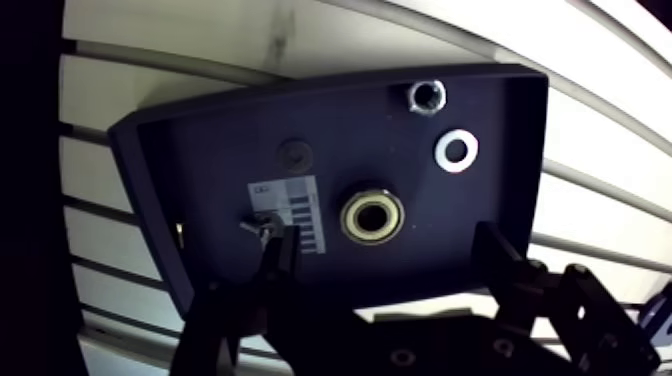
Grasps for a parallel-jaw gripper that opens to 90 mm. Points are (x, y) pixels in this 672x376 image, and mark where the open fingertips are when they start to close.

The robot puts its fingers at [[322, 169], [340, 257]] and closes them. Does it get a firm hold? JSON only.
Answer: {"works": false, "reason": "slips"}

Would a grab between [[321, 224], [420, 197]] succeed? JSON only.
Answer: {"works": true}

